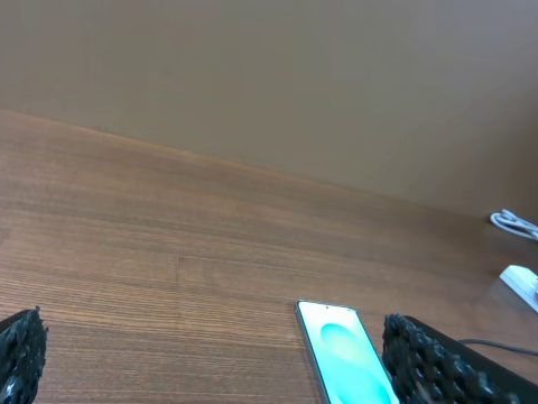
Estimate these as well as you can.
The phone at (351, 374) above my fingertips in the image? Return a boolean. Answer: False.
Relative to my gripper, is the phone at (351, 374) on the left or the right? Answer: Confirmed: right.
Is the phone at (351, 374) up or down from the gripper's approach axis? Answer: It's down.
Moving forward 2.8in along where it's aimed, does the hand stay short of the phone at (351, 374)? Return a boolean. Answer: true
